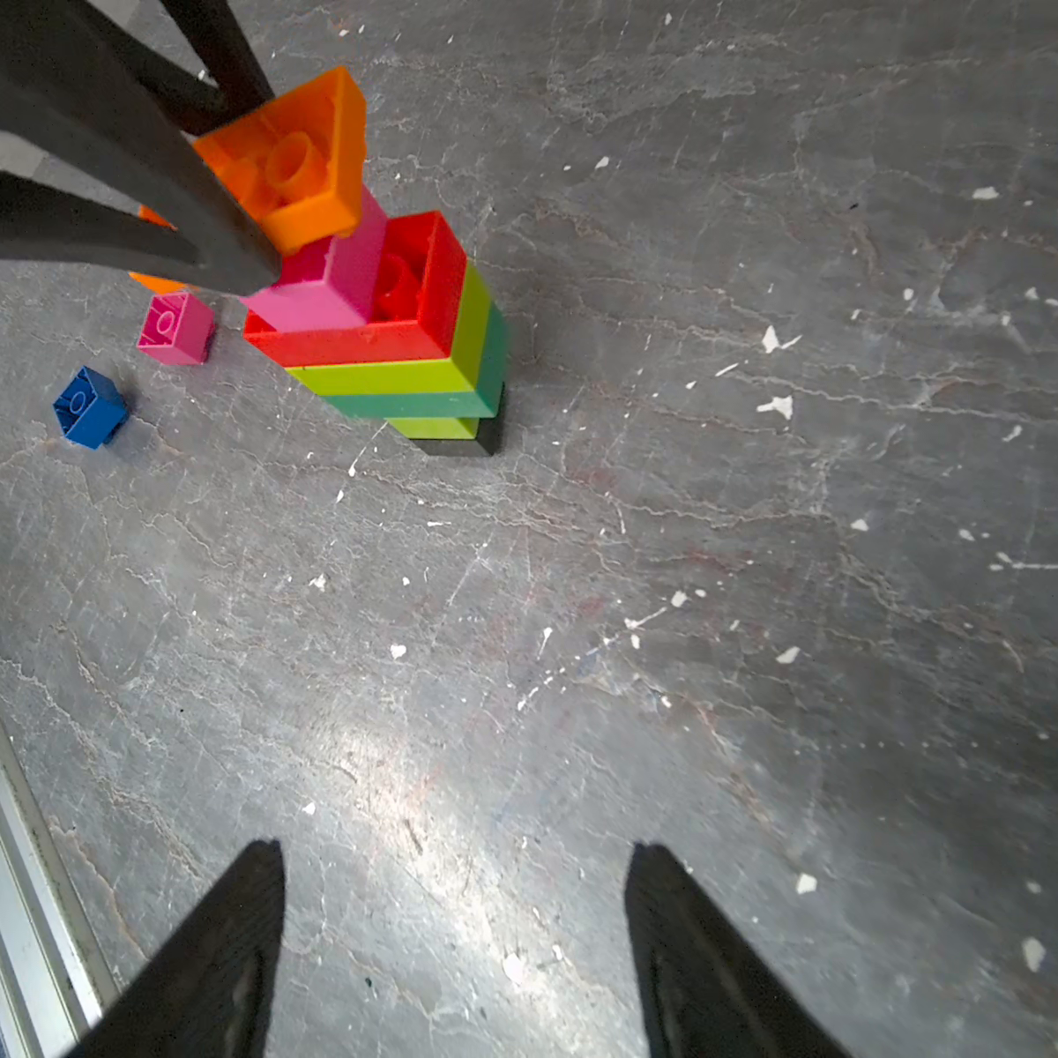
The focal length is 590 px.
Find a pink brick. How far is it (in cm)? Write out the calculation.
Position in the image: (320, 295)
Edge pixels: (279, 331), (382, 242)
Span in pixels = sqrt((382 - 279)^2 + (331 - 242)^2) = 136 px
Actual span ≈ 3.7 cm
Depth = focal length * actual span / span in pixels = 590 * 3.7 / 136 = 16.1 cm
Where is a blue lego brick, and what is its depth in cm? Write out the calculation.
Position in the image: (91, 409)
Edge pixels: (64, 390), (114, 429)
Span in pixels = sqrt((114 - 64)^2 + (429 - 390)^2) = 63 px
Actual span ≈ 3.6 cm
Depth = focal length * actual span / span in pixels = 590 * 3.6 / 63 = 33.7 cm
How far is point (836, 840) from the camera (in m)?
0.176
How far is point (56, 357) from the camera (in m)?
0.418
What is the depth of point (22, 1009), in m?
0.291
